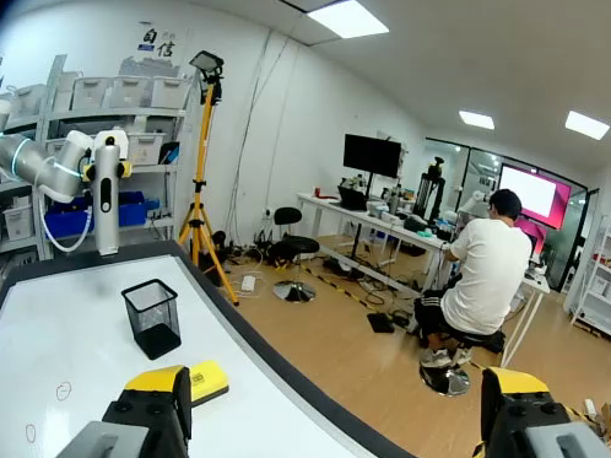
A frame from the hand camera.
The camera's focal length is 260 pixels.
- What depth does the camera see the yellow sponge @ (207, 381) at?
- 29.1 centimetres.
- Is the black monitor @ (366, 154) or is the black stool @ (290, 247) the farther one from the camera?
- The black monitor.
